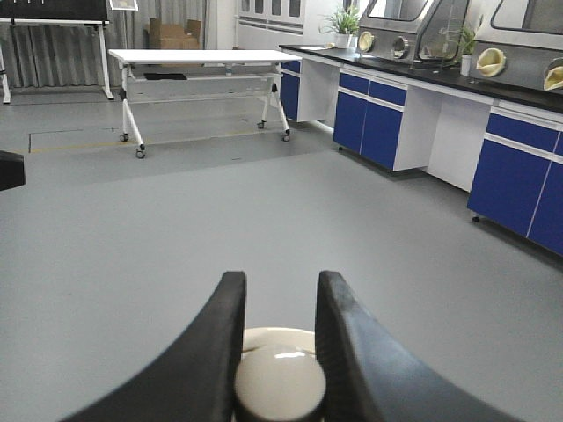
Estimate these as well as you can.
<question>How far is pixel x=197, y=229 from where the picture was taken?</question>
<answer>about 235.9 centimetres</answer>
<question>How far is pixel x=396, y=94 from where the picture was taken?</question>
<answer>about 294.9 centimetres</answer>
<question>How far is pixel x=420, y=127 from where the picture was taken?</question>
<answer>about 304.0 centimetres</answer>
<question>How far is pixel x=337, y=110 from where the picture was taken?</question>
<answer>about 358.5 centimetres</answer>
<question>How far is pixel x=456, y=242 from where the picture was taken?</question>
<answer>about 234.5 centimetres</answer>
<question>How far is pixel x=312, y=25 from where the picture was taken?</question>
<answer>about 430.6 centimetres</answer>
